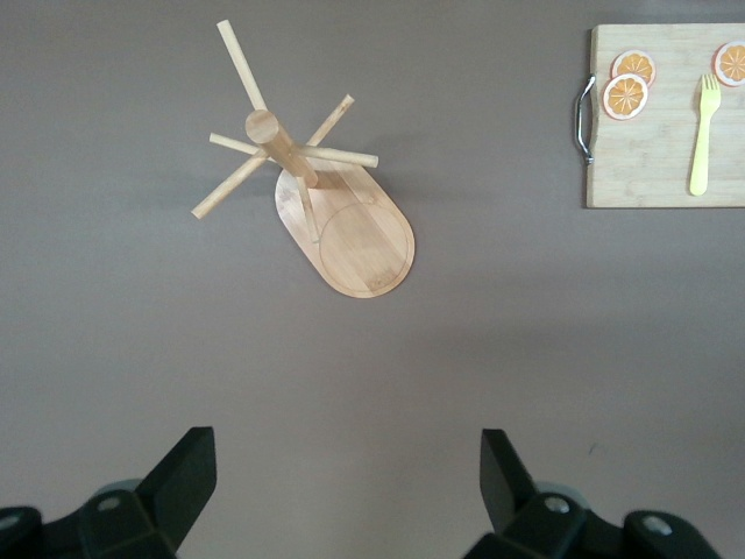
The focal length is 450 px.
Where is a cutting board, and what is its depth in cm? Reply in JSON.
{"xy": [640, 169], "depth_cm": 60.7}
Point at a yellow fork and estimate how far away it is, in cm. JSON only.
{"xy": [710, 86], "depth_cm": 59.5}
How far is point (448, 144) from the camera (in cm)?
61.3
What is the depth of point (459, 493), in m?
0.66
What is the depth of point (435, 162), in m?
0.61
